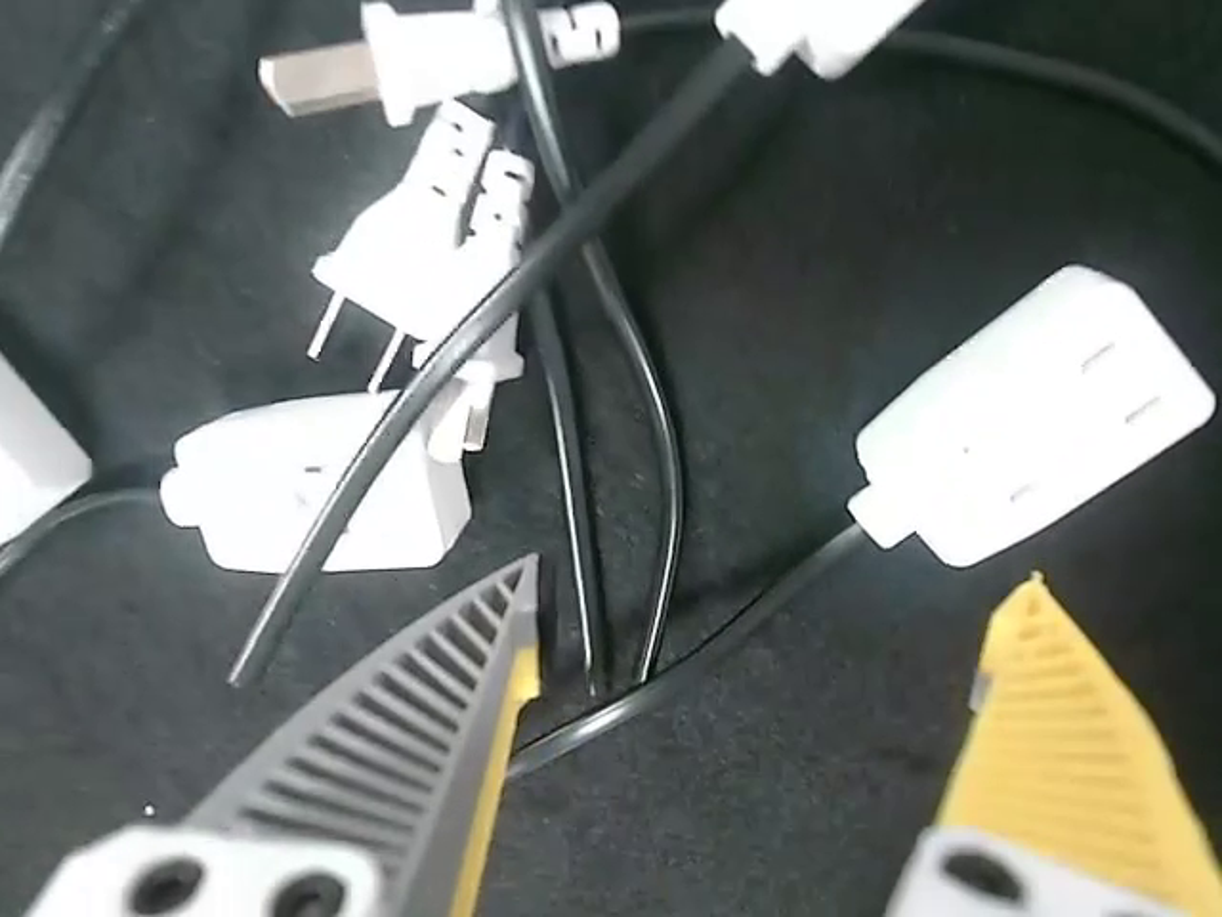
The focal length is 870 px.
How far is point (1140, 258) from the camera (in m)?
0.151
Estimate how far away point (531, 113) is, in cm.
13.9
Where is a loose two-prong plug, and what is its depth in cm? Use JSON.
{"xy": [411, 260], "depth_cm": 14.8}
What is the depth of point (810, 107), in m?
0.148
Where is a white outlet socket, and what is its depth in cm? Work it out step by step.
Position in the image: (1043, 447)
Opposite edges: (954, 352), (1075, 509)
Size in the image = √((1075 - 954)² + (509 - 352)²) = 198 px
Real size ≈ 3.3 cm
Distance from the camera = focal length · real size / size in the image = 870 · 3.3 / 198 = 14.5 cm
